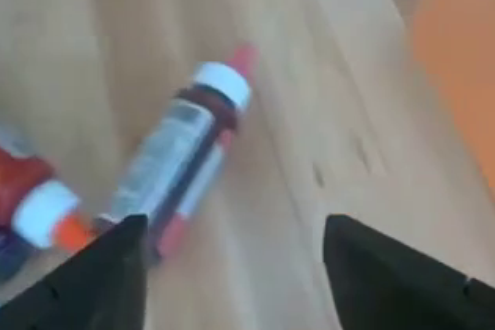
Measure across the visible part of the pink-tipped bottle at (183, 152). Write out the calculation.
Actual size ≈ 3.5 cm
Edges: (150, 134), (217, 172)
Size in pixels = √((217 - 150)² + (172 - 134)²) = 77 px
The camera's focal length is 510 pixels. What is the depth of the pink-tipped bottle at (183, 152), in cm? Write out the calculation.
Distance from the camera = focal length × actual size / size in pixels = 510 × 3.5 / 77 = 23.2 cm
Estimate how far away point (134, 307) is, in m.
0.09
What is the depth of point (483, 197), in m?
0.25
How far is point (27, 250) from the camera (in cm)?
22.3
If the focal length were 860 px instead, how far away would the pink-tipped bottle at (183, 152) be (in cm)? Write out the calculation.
Distance from the camera = focal length × actual size / size in pixels = 860 × 3.5 / 77 = 39.1 cm
